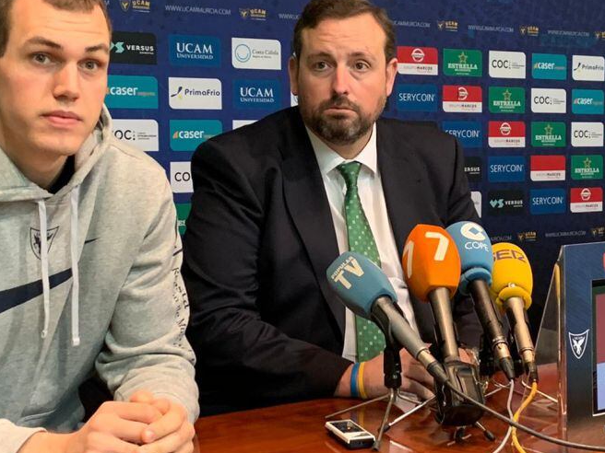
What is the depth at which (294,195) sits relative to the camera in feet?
6.86

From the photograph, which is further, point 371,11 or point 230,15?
point 230,15

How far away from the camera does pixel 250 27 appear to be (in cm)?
319

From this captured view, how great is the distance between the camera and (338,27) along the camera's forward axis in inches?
85.3

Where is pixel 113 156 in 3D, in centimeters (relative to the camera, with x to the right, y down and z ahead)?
(-32, -12, 170)

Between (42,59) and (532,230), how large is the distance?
2.61 metres

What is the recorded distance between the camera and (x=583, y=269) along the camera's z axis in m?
1.29

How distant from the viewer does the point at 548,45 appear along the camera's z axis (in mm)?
3746

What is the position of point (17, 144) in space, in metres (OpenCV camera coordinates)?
(-0.45, -0.13, 1.60)

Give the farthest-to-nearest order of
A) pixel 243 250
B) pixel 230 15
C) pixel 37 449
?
1. pixel 230 15
2. pixel 243 250
3. pixel 37 449

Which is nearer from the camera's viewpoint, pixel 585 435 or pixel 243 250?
pixel 585 435

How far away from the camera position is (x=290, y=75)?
2295 mm

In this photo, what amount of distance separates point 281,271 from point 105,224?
0.48 m

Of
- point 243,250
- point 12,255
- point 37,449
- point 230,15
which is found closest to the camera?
point 37,449

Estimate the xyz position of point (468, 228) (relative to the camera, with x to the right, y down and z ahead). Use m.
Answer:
(0.25, 0.00, 1.46)

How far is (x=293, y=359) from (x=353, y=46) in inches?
29.6

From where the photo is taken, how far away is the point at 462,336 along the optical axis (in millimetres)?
2043

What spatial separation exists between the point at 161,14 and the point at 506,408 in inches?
76.9

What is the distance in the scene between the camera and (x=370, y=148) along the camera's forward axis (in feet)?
7.24

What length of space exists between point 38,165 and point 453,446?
2.64 ft

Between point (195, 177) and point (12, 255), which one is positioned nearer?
point (12, 255)

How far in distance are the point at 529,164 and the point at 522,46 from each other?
46 centimetres

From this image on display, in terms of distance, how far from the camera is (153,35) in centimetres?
304
